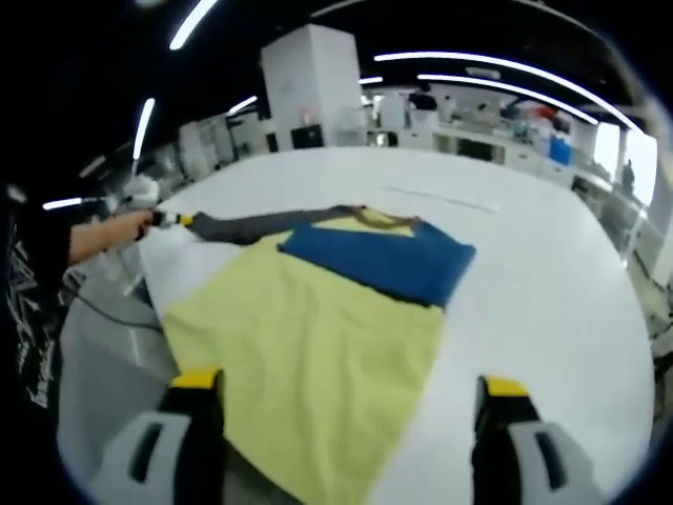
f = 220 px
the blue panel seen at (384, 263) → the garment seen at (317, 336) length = 0.137 m
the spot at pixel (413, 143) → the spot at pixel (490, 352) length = 2.418 m
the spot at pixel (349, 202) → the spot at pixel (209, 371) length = 0.466 m
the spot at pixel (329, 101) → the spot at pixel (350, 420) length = 3.138 m
